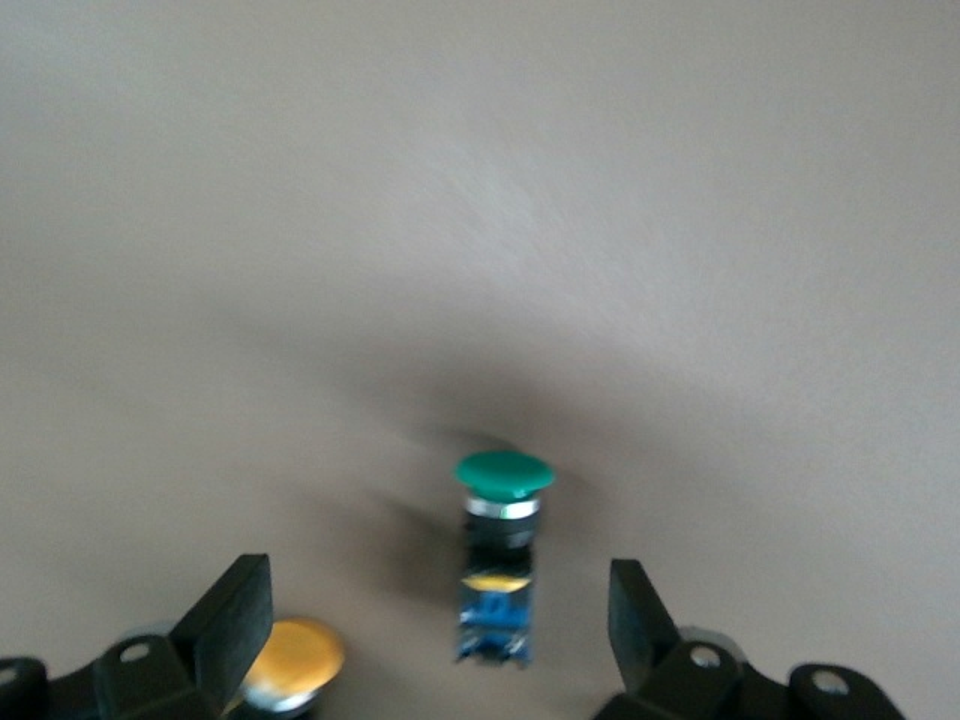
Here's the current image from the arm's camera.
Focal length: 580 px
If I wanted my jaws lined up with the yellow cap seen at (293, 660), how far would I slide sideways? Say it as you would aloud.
three inches to the left
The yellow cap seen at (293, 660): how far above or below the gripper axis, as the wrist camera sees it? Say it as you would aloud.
three inches down
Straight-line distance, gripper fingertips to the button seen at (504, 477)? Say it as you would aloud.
three inches
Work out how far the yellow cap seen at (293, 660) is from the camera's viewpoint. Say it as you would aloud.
ten inches
